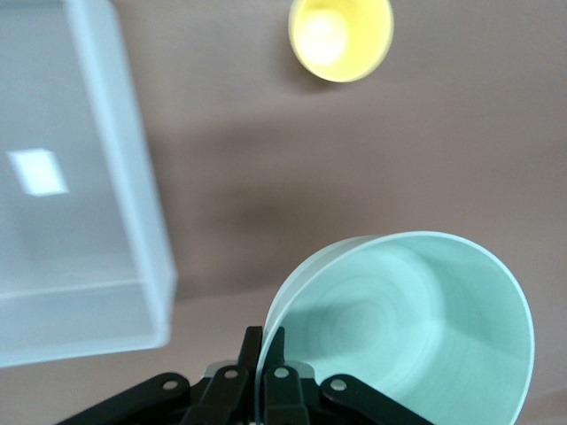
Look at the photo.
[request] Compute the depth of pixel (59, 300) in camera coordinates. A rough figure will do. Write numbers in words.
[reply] forty-one centimetres
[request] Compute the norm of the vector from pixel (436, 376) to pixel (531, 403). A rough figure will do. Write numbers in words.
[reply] sixty centimetres
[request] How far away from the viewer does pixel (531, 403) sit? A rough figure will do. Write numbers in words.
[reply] sixty centimetres
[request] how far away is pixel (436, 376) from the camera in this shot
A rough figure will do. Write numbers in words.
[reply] eighteen centimetres
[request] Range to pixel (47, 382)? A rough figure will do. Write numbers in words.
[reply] forty-seven centimetres
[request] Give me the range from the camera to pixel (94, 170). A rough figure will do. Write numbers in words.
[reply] thirty-six centimetres
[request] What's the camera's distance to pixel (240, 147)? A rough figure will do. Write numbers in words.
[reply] thirty-seven centimetres
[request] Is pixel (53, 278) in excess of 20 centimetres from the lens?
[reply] yep
